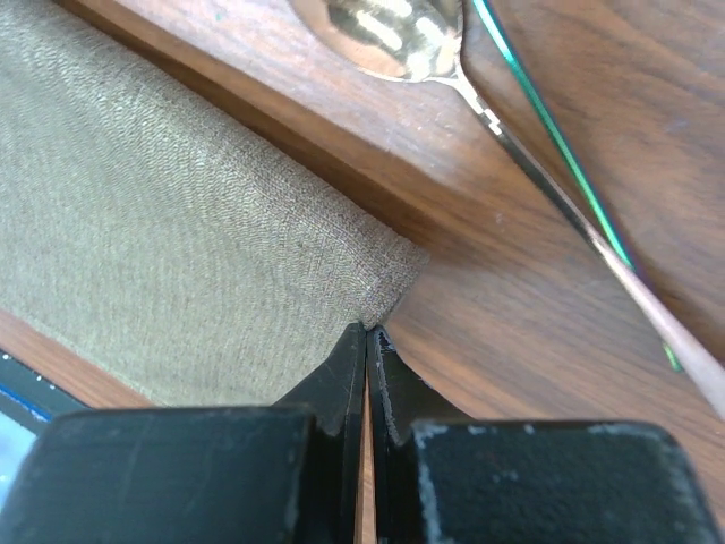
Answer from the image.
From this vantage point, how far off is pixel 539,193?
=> 14.1 cm, roughly.
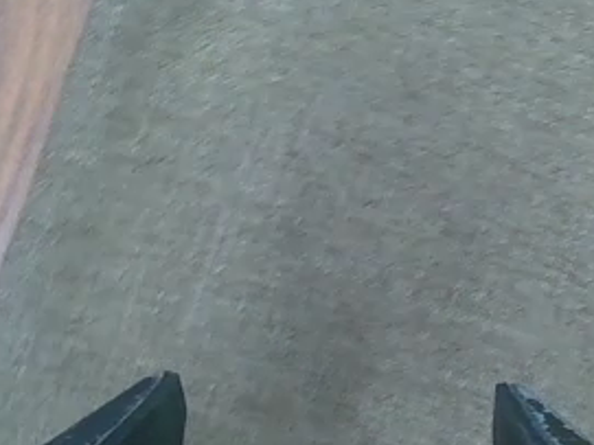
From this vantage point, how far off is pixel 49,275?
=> 21.2 cm, roughly.
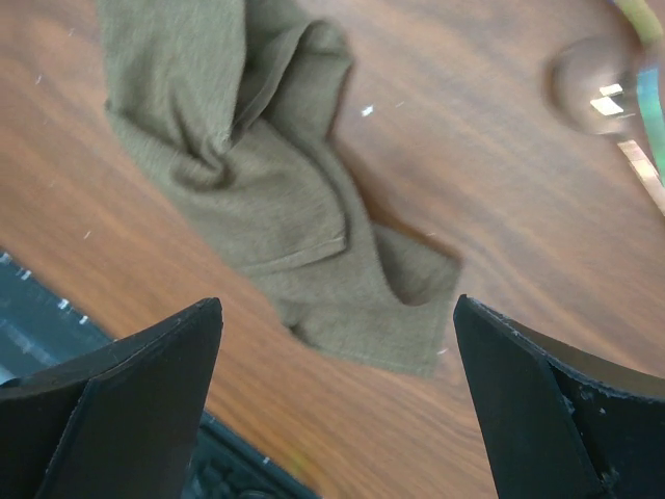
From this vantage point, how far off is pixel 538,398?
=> 8.7 cm, roughly.
